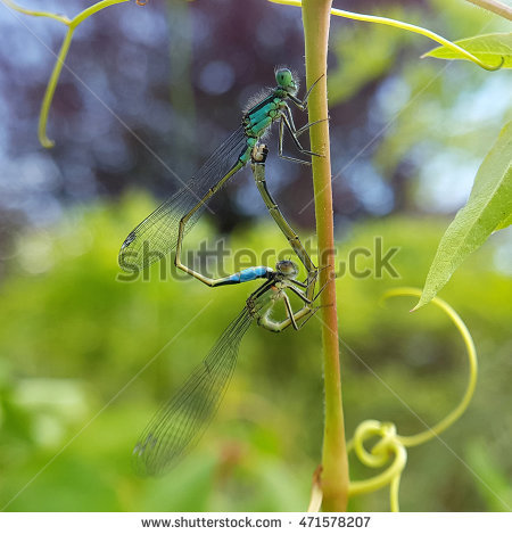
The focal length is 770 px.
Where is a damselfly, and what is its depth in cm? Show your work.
Pixel: (217, 371)
Edges: (140, 474), (295, 264)
Size in the image = √((295 - 140)² + (474 - 264)²) = 261 px
Actual size ≈ 2.7 cm
Depth = focal length · actual size / size in the image = 770 · 2.7 / 261 = 8.0 cm
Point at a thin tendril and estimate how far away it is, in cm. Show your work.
Pixel: (388, 429)
Edges: (370, 491), (456, 313)
Size in the image = √((456 - 370)² + (491 - 313)²) = 198 px
Actual size ≈ 1.8 cm
Depth = focal length · actual size / size in the image = 770 · 1.8 / 198 = 7.0 cm
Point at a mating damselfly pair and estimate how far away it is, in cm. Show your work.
Pixel: (258, 303)
Edges: (170, 467), (275, 71)
Size in the image = √((275 - 170)² + (467 - 71)²) = 410 px
Actual size ≈ 4.2 cm
Depth = focal length · actual size / size in the image = 770 · 4.2 / 410 = 7.9 cm
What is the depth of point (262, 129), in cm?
6.9
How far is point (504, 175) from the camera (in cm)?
4.9
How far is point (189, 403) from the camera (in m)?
0.082
